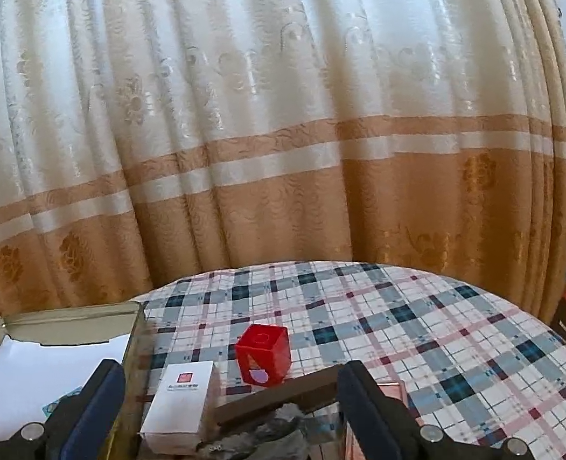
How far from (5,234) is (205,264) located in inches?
16.39

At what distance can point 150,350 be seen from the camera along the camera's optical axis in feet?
0.919

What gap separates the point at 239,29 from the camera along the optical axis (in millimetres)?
421

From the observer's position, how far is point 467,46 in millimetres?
518

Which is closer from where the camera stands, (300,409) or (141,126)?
(300,409)

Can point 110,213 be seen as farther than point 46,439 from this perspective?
Yes

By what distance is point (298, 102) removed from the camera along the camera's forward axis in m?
0.430

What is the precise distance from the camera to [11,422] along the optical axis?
0.566 ft

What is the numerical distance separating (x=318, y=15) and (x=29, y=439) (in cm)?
57.5

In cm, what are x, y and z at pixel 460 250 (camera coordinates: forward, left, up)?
(62.1, -37.2, -2.9)

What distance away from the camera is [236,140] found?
0.452 metres

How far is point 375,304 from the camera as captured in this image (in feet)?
1.092

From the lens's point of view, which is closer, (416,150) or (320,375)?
(320,375)

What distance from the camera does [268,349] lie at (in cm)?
23.7

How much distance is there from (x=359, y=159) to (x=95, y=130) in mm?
403

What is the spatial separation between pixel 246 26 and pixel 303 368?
45.1 cm

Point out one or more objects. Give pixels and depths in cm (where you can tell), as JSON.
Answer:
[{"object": "red box", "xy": [263, 346], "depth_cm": 23.6}, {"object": "patterned curtain", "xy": [226, 147], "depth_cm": 45.0}, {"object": "flat pinkish box", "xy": [361, 459]}, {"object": "checked tablecloth", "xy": [469, 362], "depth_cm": 22.3}, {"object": "white box", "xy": [181, 405], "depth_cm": 19.5}, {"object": "brown bar", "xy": [280, 397], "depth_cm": 19.8}]

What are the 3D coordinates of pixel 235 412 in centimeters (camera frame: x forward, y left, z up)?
(18.9, 2.8, -11.7)
